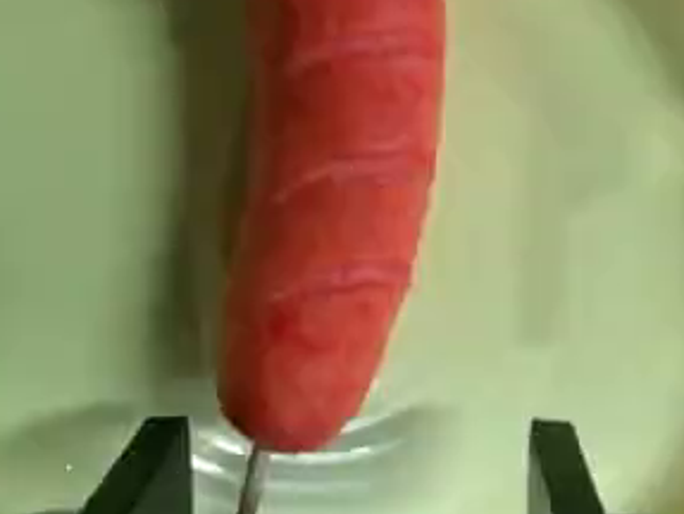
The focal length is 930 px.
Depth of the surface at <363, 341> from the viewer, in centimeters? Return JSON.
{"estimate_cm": 13.9}

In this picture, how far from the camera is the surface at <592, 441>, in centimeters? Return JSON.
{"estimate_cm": 17.7}

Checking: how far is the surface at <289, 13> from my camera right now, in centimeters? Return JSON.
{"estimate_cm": 12.2}

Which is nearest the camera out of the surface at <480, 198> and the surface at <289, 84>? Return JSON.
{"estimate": "surface at <289, 84>"}

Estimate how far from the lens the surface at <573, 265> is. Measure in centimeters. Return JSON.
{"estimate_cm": 16.4}

